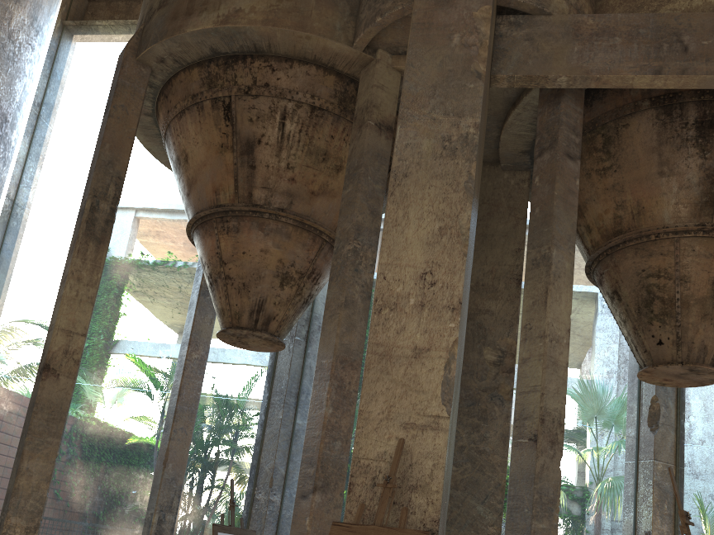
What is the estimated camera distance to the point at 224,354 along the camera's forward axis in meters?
44.3

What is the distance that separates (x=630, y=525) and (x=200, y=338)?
3283 cm

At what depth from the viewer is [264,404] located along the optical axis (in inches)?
1452

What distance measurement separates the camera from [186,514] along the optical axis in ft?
121

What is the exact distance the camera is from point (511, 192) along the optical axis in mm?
9337

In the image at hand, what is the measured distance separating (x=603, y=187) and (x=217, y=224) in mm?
4176

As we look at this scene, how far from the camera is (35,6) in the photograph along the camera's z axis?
10.8m

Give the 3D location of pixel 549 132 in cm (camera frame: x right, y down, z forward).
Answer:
(185, -128, 728)

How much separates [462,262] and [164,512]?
6112mm

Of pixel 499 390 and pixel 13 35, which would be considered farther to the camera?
pixel 13 35

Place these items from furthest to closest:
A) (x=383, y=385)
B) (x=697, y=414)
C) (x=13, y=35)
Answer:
(x=697, y=414) > (x=13, y=35) > (x=383, y=385)

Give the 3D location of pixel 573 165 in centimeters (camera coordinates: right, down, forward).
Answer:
(205, -95, 715)

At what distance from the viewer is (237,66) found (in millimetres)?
8105

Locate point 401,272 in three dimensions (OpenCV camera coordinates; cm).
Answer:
(32, 4, 526)

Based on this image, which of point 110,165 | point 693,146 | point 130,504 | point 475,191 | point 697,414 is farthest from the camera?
point 697,414

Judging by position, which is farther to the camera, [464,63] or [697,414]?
[697,414]

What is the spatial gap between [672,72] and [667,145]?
97 cm

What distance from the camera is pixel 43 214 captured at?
24.9 meters

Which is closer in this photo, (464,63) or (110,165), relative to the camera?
(464,63)

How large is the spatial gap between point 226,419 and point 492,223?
1302 inches

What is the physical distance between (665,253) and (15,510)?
22.1 ft

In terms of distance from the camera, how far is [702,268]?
7.27 meters

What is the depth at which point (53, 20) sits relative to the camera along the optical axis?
11.7 m
